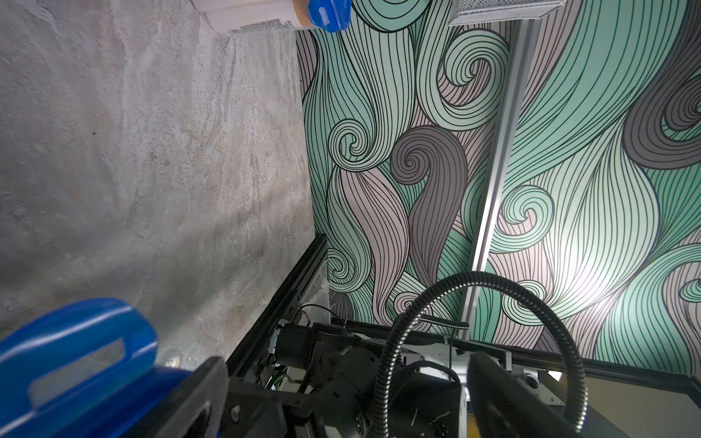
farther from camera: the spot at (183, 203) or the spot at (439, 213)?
spot at (439, 213)
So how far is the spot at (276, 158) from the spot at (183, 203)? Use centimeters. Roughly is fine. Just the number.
19
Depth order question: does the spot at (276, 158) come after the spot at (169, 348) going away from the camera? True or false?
true
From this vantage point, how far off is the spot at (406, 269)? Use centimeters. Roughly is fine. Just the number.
69
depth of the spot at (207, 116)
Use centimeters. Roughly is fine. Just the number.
27
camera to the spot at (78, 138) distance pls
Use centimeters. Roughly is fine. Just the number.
17
